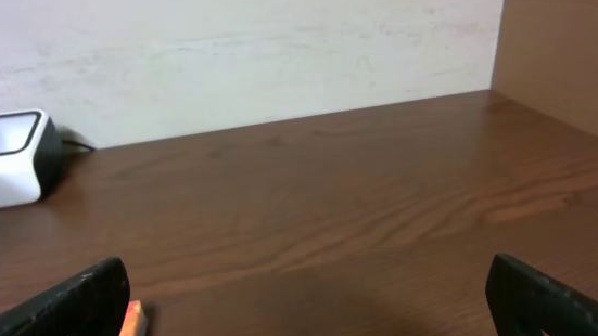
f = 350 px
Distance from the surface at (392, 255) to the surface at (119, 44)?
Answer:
Around 18.4 inches.
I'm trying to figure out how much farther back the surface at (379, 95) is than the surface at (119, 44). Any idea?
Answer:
Around 4.9 inches.
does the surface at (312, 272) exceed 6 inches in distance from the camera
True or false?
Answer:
True.
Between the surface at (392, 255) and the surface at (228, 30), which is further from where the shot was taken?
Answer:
The surface at (228, 30).
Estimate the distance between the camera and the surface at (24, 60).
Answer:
Around 19.3 inches.
